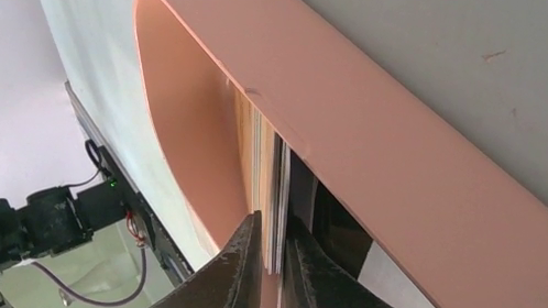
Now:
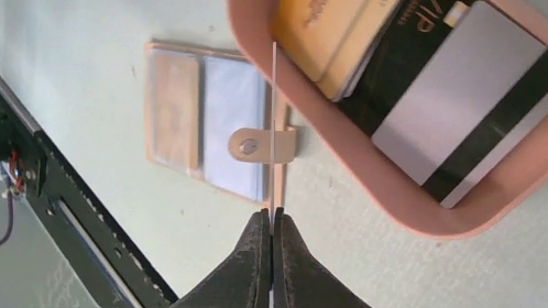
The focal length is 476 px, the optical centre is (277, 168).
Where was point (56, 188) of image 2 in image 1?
[163, 246]
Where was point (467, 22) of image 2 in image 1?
hidden
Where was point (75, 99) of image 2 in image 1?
[148, 171]
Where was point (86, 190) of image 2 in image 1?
[179, 253]
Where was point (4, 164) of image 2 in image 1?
[126, 221]
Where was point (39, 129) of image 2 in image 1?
[139, 190]
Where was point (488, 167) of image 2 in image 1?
out of view
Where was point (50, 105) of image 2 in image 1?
[137, 172]
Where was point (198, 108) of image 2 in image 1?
hidden
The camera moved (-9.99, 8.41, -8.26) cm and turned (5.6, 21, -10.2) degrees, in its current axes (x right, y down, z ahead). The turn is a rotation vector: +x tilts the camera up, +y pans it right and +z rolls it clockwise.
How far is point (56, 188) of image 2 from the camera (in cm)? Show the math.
Match in image 1: (163, 246)
Lens distortion: small
Without the rotation = (163, 246) rotated by (-5.6, -21, 10.2) degrees = (-75, 270)
Disparity in x = -75 - 56 = -131 px
Pixels from centre = -75 - 277 = -352 px
Depth = (focal length · move right - pixels from centre · move ahead) / disparity = (476 · (-9.99) - (-352) · (-8.26)) / (-131) = (-4755.24 - 2907.52) / (-131) = -7662.76 / (-131) = 58.5 cm
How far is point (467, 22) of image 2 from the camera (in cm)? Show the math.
Match in image 1: hidden, so can't triangulate
Estimated depth ≈ 20.9 cm
